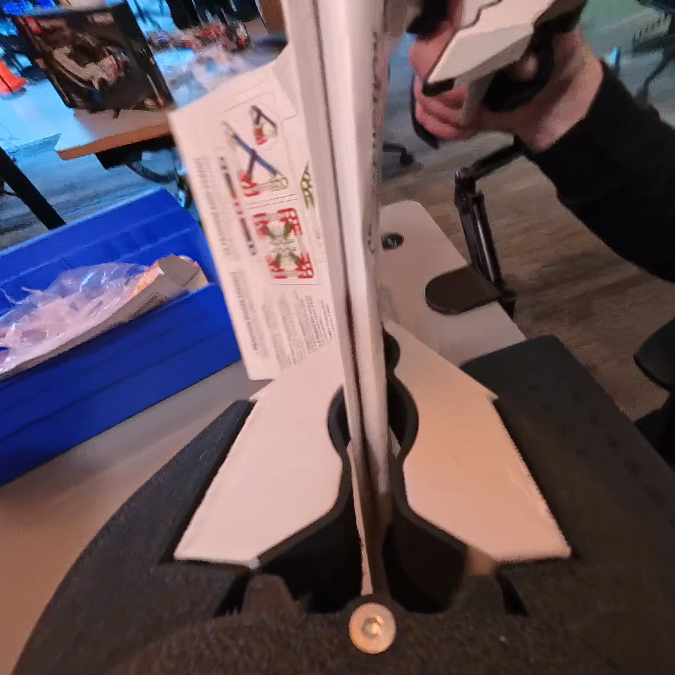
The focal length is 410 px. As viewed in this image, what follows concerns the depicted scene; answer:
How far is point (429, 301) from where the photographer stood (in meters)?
0.422

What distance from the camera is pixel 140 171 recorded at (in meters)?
1.929

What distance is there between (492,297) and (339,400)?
353 millimetres

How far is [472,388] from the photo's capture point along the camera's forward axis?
0.311ft

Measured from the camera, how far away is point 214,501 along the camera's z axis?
2.86 inches

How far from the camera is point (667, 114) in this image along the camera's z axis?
2.033 meters

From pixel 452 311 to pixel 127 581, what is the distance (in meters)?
0.382

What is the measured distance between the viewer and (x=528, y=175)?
6.493 ft

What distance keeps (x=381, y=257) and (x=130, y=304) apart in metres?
0.279

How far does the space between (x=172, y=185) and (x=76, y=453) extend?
7.892 ft

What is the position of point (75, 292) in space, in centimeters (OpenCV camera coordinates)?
(-24.1, -4.0, 42.1)

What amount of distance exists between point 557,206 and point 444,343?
5.713ft

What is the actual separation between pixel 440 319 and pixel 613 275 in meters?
1.383

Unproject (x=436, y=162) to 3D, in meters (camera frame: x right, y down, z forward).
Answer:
(0.546, -0.922, 2.205)

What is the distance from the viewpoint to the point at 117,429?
1.355 ft

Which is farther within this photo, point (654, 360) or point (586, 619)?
point (654, 360)

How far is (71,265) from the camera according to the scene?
497 mm

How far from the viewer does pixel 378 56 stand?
6.7 cm

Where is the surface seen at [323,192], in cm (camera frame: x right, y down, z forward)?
(-0.2, -2.5, 7.5)
